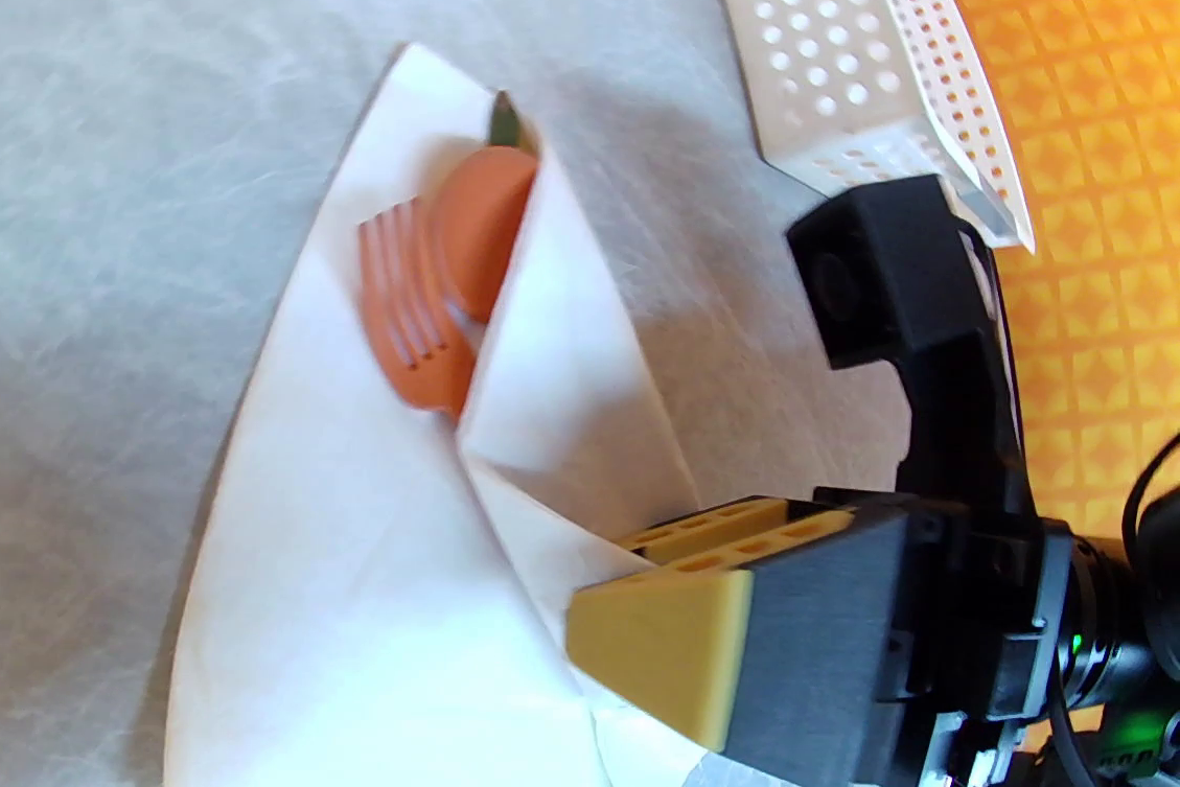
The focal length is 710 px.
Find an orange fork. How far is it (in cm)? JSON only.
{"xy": [401, 319], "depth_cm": 15.3}
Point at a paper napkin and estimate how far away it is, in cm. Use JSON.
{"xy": [345, 579], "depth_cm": 14.6}
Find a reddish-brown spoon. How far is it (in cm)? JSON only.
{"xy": [480, 204], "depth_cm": 15.7}
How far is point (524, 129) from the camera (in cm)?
18.0
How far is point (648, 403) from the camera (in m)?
0.189
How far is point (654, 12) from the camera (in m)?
0.233
